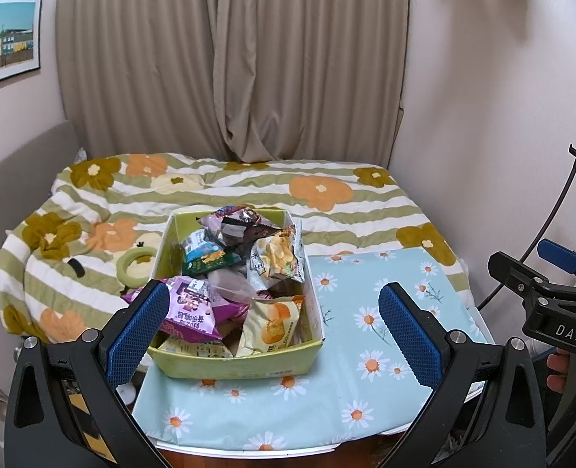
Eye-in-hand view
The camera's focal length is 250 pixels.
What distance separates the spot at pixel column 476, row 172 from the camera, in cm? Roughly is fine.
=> 83 cm
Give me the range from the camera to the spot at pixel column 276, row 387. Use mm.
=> 352 mm
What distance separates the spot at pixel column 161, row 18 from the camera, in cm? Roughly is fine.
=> 83 cm
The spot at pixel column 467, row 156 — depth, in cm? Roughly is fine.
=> 87 cm
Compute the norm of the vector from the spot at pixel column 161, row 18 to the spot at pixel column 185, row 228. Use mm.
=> 1276 mm
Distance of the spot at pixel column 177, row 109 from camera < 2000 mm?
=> yes
